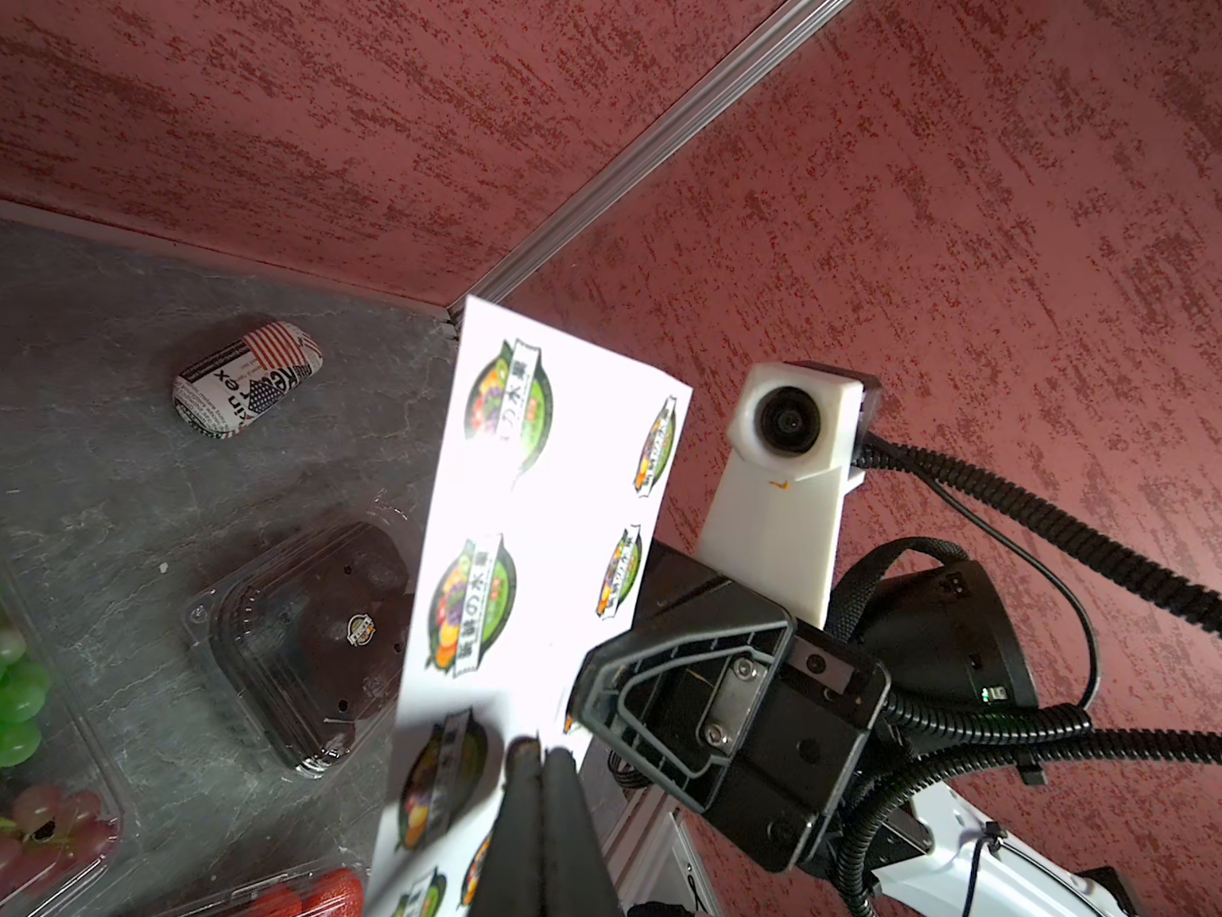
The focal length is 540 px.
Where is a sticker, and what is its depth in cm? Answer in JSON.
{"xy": [471, 604], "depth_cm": 9.1}
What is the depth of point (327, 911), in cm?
33.7
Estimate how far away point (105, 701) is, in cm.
34.7
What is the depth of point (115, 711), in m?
0.348
